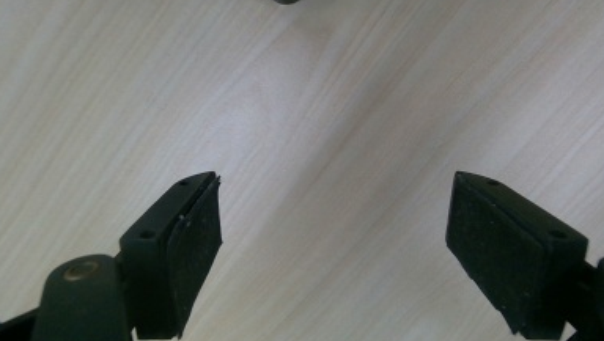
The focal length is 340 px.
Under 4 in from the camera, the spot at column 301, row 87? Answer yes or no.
No.
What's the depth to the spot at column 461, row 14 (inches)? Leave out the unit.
7.7
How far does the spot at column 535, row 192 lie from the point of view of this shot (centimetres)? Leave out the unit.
20.7
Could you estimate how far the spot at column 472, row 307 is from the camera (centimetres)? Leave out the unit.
22.2
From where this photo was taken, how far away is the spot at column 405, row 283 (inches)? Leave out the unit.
8.7
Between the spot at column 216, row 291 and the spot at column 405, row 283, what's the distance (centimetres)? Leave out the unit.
12.5
